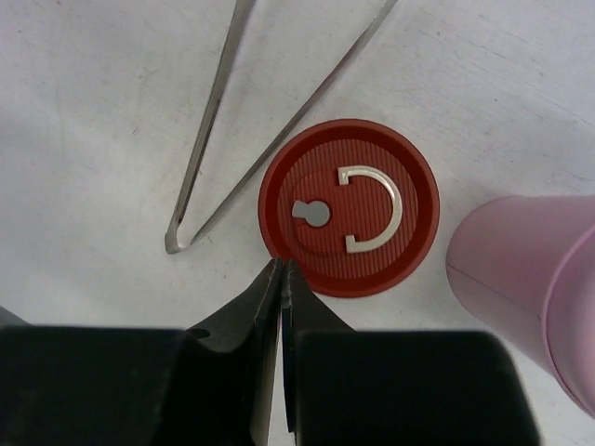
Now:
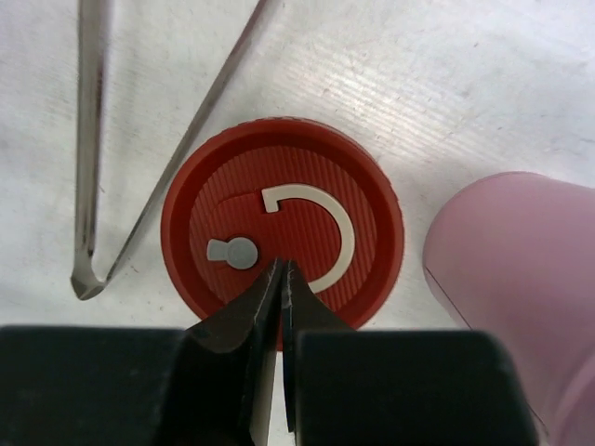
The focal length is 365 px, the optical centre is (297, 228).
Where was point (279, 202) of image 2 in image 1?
[350, 177]
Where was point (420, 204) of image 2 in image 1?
[447, 213]
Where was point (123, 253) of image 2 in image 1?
[205, 225]
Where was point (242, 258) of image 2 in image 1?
[317, 218]
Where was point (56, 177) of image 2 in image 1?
[167, 159]
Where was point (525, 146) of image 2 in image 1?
[531, 177]
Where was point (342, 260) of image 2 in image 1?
[391, 227]
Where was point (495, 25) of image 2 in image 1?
[510, 88]
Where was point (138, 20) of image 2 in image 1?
[255, 57]
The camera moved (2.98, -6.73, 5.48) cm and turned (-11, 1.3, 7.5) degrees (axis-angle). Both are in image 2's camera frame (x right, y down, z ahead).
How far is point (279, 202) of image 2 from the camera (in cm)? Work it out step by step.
Match in image 1: (350, 177)
Lens distortion: small
With the camera's turn undone = (350, 177) rotated by (11, -1.3, -7.5) degrees = (332, 97)
Disparity in y = 97 - 202 = -105 px
Pixels from centre = 97 - 228 = -131 px
Depth = (focal length · move down - pixels from centre · move ahead) / disparity = (365 · (-6.73) - (-131) · 5.48) / (-105) = (-2456.45 - (-717.88)) / (-105) = -1738.57 / (-105) = 16.6 cm
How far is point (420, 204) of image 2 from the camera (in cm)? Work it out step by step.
Match in image 1: (447, 213)
Lens distortion: small
With the camera's turn undone = (447, 213) rotated by (11, -1.3, -7.5) degrees = (434, 122)
Disparity in y = 122 - 204 = -82 px
Pixels from centre = 122 - 228 = -106 px
Depth = (focal length · move down - pixels from centre · move ahead) / disparity = (365 · (-6.73) - (-106) · 5.48) / (-82) = (-2456.45 - (-580.88)) / (-82) = -1875.57 / (-82) = 22.9 cm
